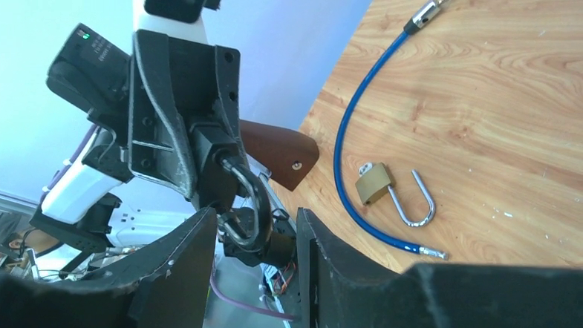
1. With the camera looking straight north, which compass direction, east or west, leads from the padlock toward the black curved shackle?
West.
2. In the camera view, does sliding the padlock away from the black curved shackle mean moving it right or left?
Right.
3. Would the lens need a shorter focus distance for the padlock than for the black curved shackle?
No.
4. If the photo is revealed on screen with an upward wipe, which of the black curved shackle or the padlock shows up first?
The black curved shackle.
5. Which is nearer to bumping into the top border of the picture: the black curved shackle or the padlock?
The padlock.
